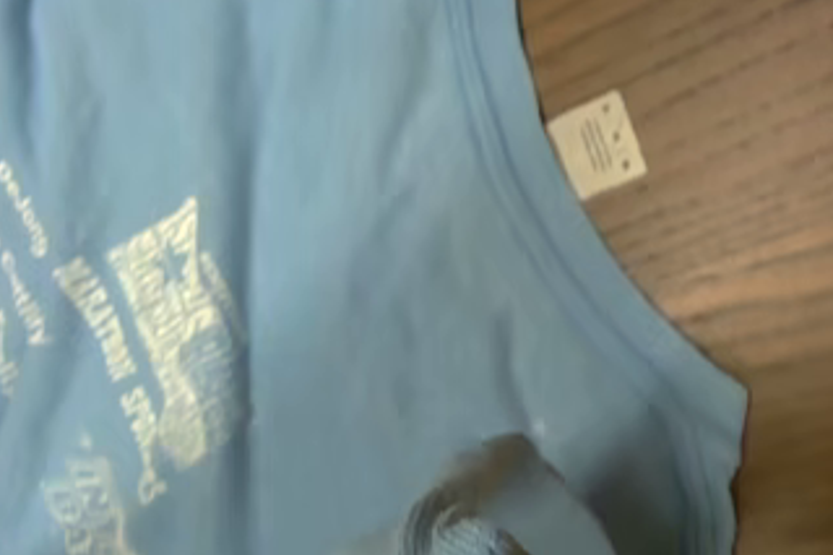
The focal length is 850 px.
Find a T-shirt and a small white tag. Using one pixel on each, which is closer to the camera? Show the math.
T-shirt: at (131, 261), depth ~ 31.8 cm
Small white tag: at (594, 136), depth ~ 24.9 cm
Comparison: 24.9 < 31.8
Answer: small white tag
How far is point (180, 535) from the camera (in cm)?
31.4
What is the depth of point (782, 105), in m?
0.229
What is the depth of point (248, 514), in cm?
30.2
